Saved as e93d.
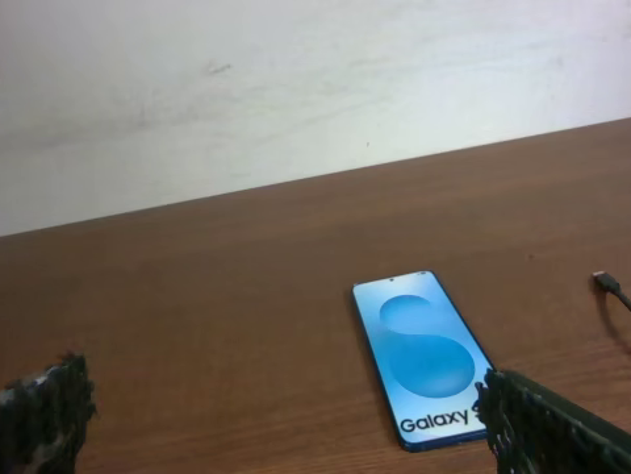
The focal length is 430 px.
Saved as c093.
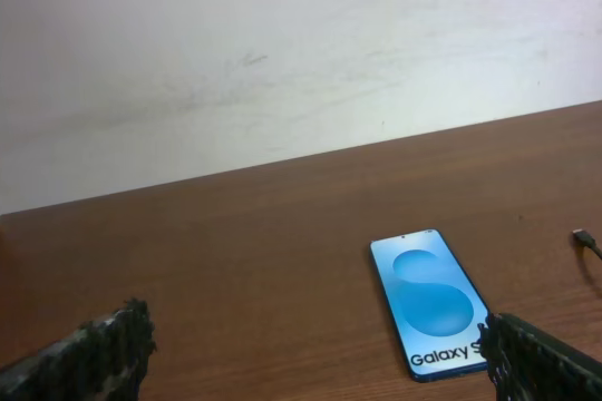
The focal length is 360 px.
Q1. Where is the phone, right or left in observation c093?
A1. right

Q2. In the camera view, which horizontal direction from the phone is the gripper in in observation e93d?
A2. left

